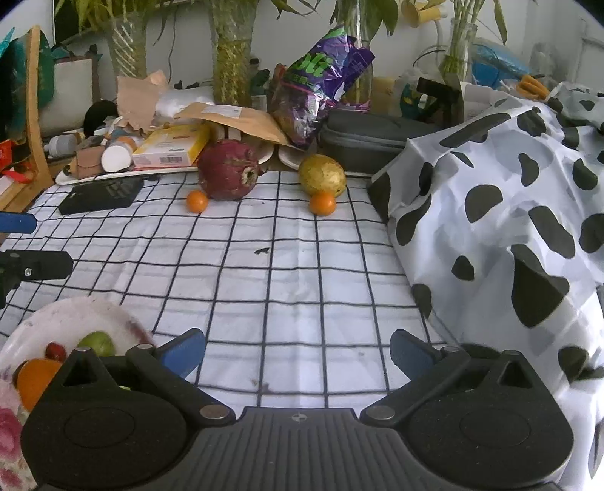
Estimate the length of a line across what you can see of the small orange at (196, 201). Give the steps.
True span ≈ 2.8 cm
Edge pixels: (191, 212), (202, 191)
Span in the image = √((202 - 191)² + (212 - 191)²) = 24 px
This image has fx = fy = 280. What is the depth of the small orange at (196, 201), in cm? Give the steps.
Distance from the camera = focal length × true span / span in the image = 280 × 2.8 / 24 = 32.7 cm
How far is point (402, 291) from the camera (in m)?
0.256
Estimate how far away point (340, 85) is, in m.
0.381
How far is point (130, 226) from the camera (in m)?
0.304
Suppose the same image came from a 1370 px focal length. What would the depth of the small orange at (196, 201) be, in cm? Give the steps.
Distance from the camera = focal length × true span / span in the image = 1370 × 2.8 / 24 = 159.8 cm
